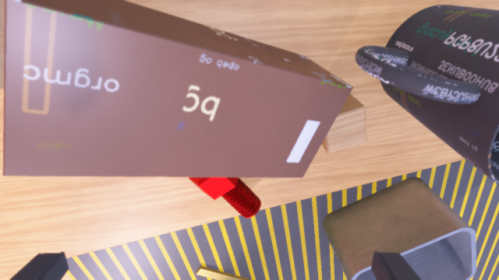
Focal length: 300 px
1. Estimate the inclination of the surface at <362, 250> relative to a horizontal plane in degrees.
90
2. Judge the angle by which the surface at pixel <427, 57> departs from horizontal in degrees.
87
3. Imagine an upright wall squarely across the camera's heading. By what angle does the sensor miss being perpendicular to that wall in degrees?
32
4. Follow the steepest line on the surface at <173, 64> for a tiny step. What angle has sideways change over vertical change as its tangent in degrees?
73
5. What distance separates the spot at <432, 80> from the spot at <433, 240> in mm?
154
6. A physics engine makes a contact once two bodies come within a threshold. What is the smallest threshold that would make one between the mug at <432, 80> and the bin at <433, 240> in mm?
74
